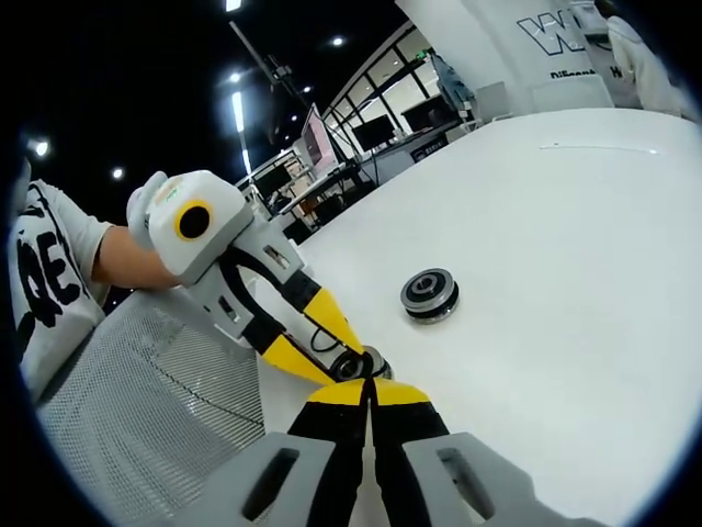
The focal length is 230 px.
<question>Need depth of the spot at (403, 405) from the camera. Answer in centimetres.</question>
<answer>~7.7 centimetres.</answer>
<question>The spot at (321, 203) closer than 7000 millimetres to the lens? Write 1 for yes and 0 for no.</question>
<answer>1</answer>
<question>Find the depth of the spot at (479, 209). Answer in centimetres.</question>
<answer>~24.7 centimetres.</answer>
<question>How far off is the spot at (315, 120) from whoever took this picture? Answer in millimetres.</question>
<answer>~671 millimetres.</answer>
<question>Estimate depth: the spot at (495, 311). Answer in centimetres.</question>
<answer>~13.1 centimetres.</answer>
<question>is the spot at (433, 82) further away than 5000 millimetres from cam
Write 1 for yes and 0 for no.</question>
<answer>0</answer>
